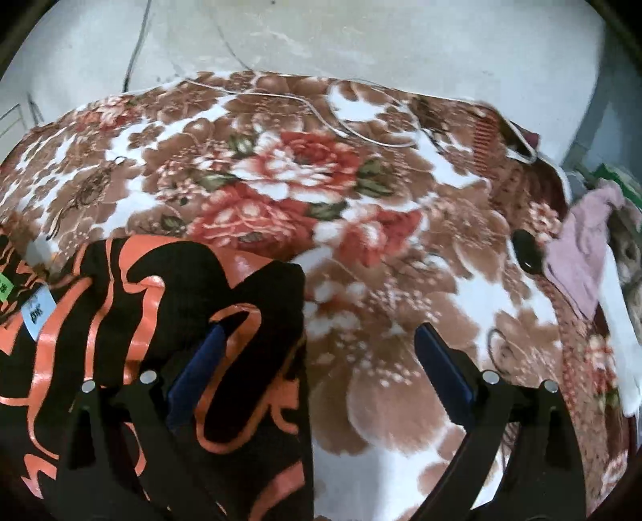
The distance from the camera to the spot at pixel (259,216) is 26 centimeters.
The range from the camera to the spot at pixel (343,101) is 40 centimeters.
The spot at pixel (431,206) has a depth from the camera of 28 centimeters.
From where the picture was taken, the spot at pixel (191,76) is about 42 centimeters away.
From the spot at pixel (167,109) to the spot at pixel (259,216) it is 40 centimeters.
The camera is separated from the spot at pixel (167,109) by 38 centimeters.
